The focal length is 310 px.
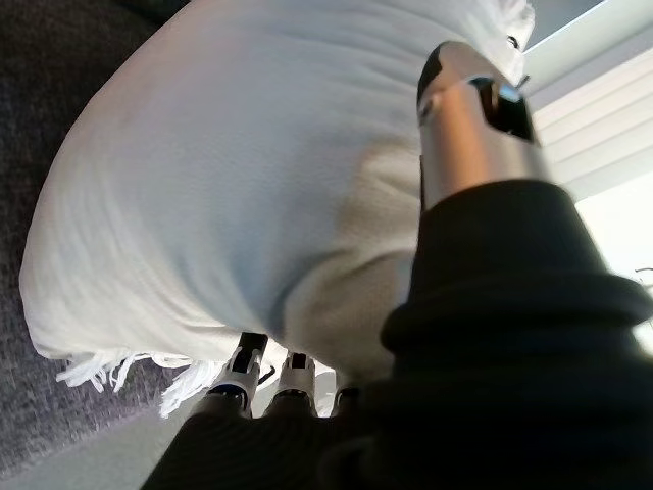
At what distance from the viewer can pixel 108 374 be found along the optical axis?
0.287 meters

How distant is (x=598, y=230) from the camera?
1.453m

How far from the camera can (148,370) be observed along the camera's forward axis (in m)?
0.317

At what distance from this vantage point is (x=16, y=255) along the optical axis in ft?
0.853
